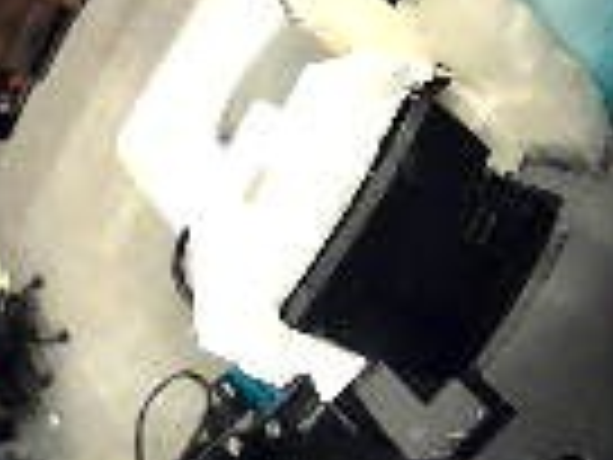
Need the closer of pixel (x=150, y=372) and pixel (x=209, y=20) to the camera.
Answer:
Pixel (x=209, y=20).
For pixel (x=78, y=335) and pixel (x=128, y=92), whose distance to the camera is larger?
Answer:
Pixel (x=78, y=335).
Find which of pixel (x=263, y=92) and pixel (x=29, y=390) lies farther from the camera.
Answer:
Pixel (x=29, y=390).
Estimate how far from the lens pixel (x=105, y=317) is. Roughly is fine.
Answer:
1.5 m.
